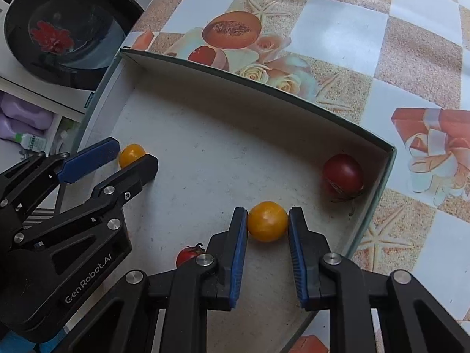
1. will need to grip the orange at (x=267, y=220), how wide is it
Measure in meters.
0.021 m or so.
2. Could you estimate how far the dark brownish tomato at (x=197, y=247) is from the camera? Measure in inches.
I'd estimate 4.9 in.
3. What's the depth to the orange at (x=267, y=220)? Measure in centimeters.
Somewhere near 11.1 cm.
